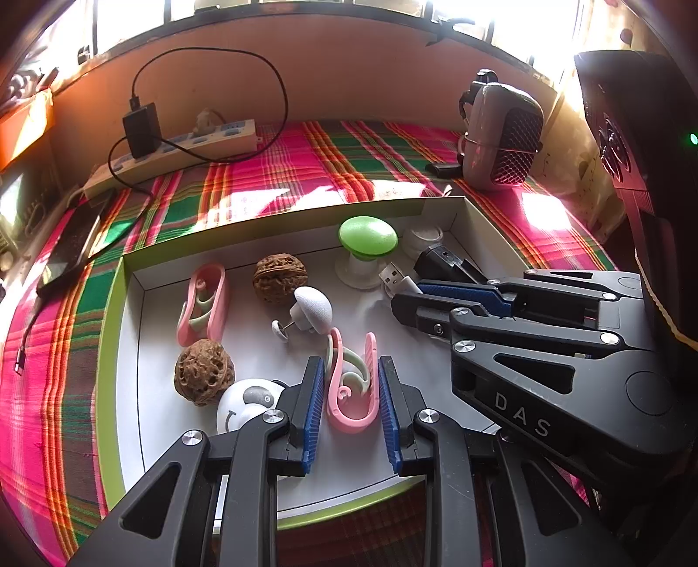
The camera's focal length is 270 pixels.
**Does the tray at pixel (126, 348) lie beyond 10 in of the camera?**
No

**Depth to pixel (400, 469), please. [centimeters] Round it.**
7 cm

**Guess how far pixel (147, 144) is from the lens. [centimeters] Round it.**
23 cm

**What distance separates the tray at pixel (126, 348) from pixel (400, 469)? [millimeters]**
144 mm

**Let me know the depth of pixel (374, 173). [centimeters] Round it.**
26 cm

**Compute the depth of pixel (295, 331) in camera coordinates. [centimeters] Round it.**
14 cm

